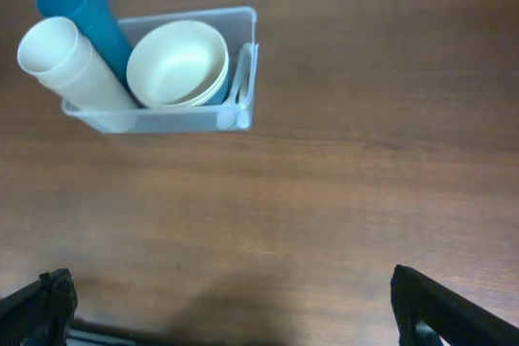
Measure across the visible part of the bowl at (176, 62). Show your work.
True size ≈ 16.9 cm
Edge pixels: (127, 67), (228, 61)
Size in pixels = √((228 − 127)² + (67 − 61)²) = 101 px
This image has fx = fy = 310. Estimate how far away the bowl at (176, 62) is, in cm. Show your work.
Distance from the camera = focal length × true size / size in pixels = 310 × 16.9 / 101 = 51.9 cm
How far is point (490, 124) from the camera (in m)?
0.465
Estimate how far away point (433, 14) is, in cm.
54.9
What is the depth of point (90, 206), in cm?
55.0
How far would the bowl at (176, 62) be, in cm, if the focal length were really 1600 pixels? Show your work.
Distance from the camera = focal length × true size / size in pixels = 1600 × 16.9 / 101 = 267.7 cm
